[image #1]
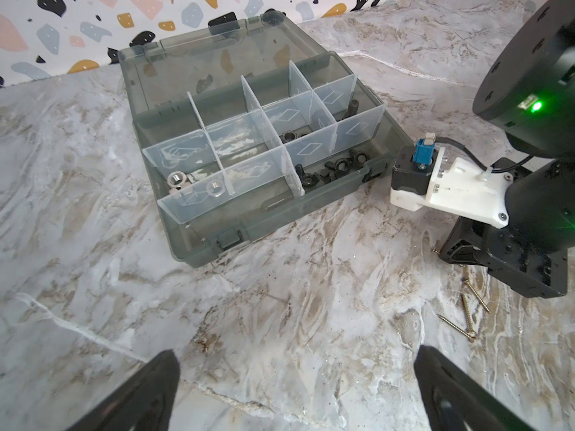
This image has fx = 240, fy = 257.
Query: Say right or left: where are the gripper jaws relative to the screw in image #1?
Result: left
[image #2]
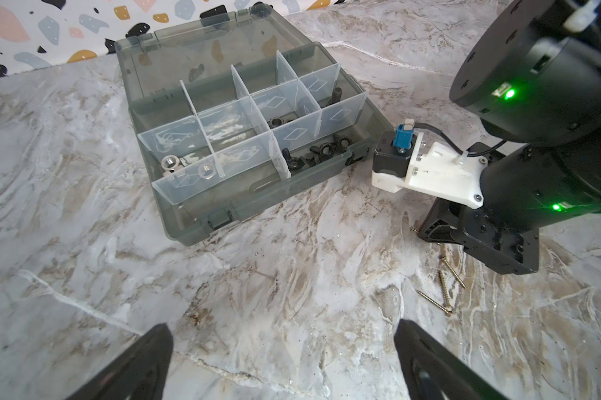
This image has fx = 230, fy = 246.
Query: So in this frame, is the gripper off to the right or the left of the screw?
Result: left
